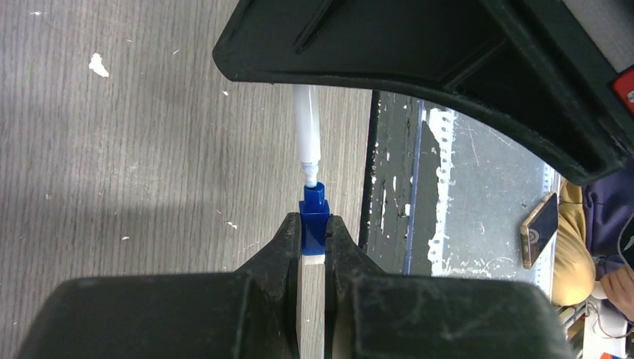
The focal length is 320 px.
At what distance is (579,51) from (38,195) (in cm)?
18.9

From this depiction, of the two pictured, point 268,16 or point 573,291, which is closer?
point 268,16

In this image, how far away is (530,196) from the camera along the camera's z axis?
52.9 cm

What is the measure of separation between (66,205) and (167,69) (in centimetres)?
8.1

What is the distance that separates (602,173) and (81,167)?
18.7 cm

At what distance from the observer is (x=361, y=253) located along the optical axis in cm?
9.7

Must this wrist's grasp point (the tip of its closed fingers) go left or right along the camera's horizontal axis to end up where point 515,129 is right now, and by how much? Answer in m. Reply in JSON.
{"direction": "right", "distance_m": 0.049}

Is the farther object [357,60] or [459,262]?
[459,262]

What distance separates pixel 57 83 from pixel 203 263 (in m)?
0.112

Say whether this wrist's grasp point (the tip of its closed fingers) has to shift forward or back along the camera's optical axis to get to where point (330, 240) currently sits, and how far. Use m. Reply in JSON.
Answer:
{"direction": "back", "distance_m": 0.042}

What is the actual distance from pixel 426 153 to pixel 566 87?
0.268m

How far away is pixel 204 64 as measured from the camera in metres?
0.181

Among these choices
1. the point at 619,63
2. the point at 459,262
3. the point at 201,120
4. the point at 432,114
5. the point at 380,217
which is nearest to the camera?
the point at 619,63

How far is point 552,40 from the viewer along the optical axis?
6.3 cm

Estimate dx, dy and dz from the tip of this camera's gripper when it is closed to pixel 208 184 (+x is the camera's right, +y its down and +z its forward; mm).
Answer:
(-60, -16, 36)

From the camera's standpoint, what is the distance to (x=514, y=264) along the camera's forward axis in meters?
0.496

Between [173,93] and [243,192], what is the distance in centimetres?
6.9

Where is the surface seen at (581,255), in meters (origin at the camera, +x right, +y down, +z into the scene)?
(0.587, 0.164, 0.709)

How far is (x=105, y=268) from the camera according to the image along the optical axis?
154 mm

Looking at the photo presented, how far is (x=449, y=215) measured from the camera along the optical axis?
36.1cm

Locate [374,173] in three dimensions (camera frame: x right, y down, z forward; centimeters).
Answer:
(5.0, -0.7, 27.9)

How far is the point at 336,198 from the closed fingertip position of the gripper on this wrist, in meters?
0.103

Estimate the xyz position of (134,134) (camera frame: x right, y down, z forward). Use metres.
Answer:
(-0.091, -0.023, 0.160)

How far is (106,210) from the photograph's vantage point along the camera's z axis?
154 millimetres

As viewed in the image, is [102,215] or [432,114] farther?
[432,114]

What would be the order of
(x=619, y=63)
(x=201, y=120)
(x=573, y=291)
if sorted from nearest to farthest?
(x=619, y=63)
(x=201, y=120)
(x=573, y=291)

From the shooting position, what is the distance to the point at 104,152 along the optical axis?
15.2 centimetres
